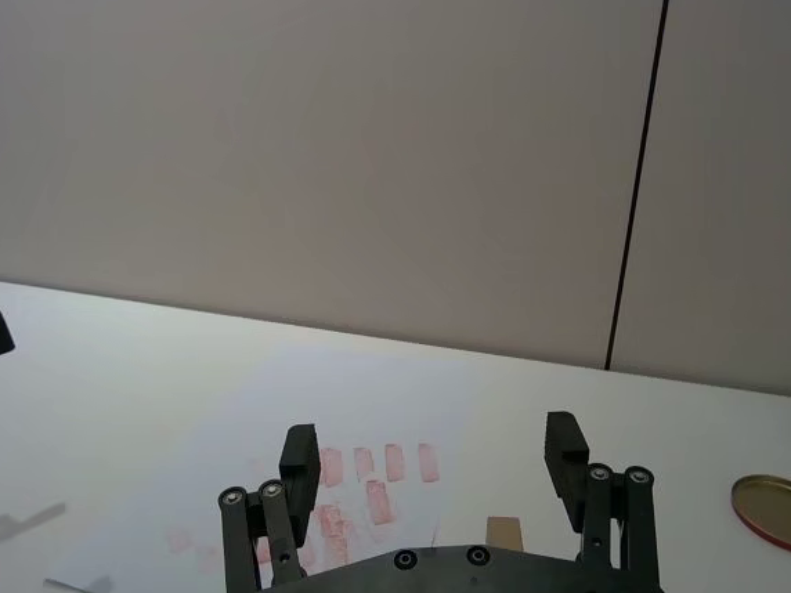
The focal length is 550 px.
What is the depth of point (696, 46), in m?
0.409
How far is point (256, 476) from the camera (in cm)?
39.2
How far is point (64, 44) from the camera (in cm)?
54.6
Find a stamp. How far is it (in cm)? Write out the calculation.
Pixel: (505, 532)
Edge pixels: (487, 532), (520, 534)
Apparent size = √((520 - 487)² + (534 - 532)²) = 33 px
Physical size ≈ 1.8 cm
Depth = focal length · physical size / apparent size = 550 · 1.8 / 33 = 30.0 cm
